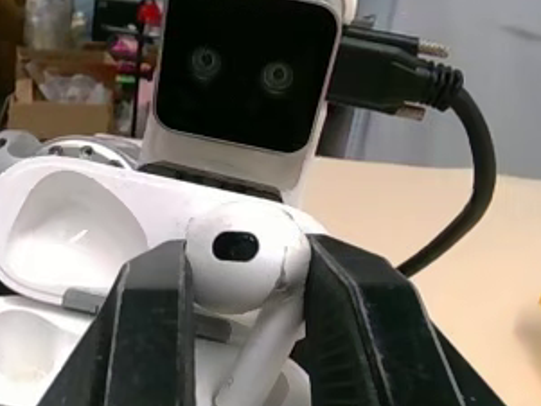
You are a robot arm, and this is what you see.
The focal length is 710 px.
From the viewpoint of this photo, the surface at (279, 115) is 16.2 cm away.
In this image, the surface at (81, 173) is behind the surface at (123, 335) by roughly 5.9 cm.
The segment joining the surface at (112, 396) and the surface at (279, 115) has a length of 10.7 cm.
